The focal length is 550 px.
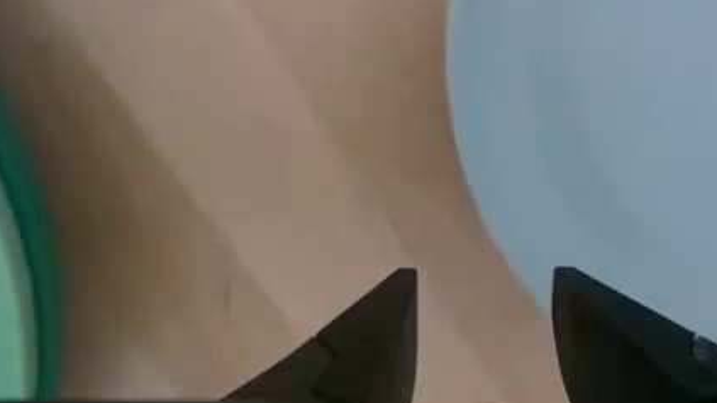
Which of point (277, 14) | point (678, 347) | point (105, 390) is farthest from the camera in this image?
point (105, 390)

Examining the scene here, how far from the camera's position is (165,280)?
185 millimetres

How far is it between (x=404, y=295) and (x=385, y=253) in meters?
0.084

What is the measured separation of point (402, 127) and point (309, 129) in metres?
0.027

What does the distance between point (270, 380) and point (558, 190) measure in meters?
0.122

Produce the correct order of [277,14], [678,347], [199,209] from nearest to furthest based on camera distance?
[678,347] < [277,14] < [199,209]

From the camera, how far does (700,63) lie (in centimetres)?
14.4

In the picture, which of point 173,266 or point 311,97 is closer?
point 311,97

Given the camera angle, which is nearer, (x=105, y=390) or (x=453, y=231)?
(x=453, y=231)

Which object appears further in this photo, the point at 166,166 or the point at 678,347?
the point at 166,166

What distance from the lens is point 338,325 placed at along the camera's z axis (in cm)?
7.9

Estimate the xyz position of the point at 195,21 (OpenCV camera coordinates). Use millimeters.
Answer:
(-45, -50, 158)

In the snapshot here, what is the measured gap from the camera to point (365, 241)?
0.571 ft

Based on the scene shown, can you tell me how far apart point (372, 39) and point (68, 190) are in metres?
0.104

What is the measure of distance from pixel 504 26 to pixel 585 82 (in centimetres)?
2.9

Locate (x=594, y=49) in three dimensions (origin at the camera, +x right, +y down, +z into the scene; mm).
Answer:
(67, -43, 147)

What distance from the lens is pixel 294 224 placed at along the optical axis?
0.573 ft

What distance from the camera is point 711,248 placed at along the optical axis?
16.0cm

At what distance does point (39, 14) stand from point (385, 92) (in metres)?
0.098

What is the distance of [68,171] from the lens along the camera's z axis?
177mm

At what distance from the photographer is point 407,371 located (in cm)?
8.8

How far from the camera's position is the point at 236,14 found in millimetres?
157

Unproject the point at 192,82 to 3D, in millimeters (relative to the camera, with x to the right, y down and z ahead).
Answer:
(-47, -34, 164)
